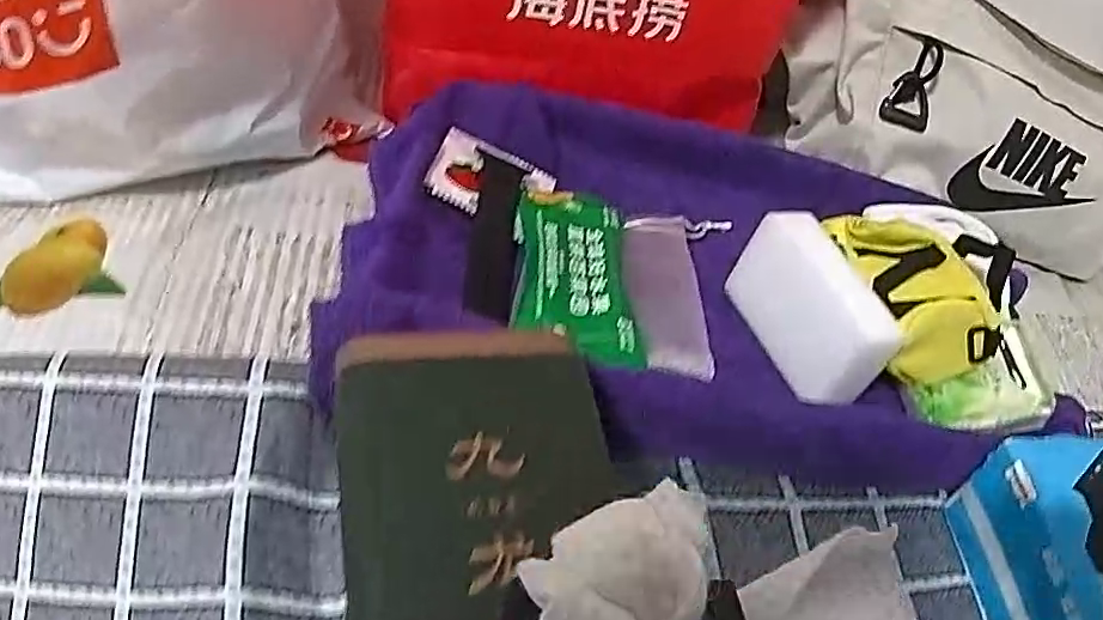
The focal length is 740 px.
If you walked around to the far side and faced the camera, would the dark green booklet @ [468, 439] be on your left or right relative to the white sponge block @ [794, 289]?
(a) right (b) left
a
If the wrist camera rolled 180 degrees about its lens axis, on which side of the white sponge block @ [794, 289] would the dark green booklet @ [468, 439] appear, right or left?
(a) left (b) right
b
